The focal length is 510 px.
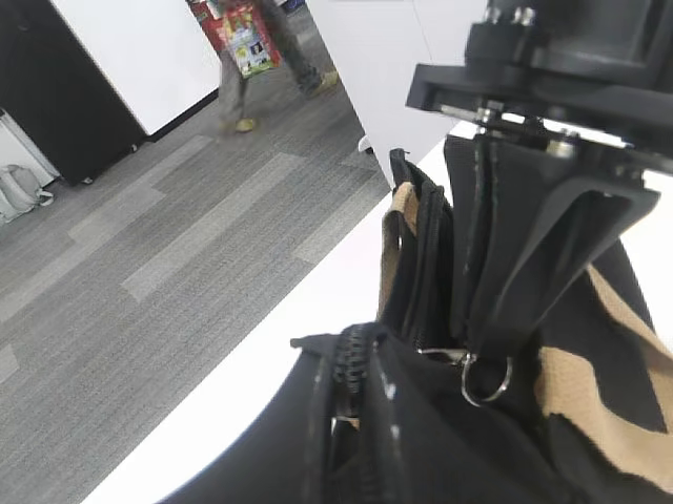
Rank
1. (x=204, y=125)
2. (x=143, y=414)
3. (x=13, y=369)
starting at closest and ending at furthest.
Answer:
1. (x=143, y=414)
2. (x=13, y=369)
3. (x=204, y=125)

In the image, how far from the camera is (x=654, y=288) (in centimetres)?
34.9

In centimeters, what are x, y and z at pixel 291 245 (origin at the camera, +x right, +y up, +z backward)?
(-16.3, -2.8, -176.0)

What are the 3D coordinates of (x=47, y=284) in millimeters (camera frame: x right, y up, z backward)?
(-1329, -215, -2375)

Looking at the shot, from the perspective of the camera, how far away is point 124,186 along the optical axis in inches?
114.66

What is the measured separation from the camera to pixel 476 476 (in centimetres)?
6.8

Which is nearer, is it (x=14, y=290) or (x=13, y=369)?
(x=13, y=369)

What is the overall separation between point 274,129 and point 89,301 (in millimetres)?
1155

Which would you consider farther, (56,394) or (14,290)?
(14,290)

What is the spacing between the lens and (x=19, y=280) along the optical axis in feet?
8.348

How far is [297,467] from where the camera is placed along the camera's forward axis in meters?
0.069

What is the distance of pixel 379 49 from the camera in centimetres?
116.7

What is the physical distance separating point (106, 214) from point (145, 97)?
96.3cm

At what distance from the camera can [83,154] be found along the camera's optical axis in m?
3.227

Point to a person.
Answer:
(233,92)

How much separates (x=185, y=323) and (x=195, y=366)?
21.1 cm

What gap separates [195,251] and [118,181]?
1.310 metres

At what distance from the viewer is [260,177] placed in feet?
7.367
